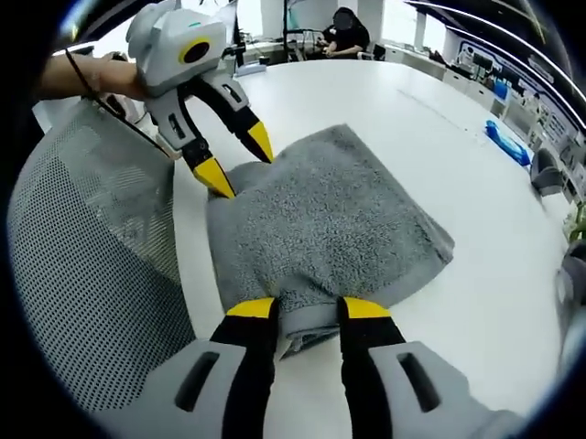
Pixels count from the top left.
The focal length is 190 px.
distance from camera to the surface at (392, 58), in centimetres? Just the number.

217.1

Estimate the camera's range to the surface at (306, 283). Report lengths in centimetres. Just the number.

12.0

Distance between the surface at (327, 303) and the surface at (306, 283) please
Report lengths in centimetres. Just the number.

1.9

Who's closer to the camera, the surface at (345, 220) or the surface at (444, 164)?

surface at (345, 220)

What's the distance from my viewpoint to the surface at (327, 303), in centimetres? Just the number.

11.3

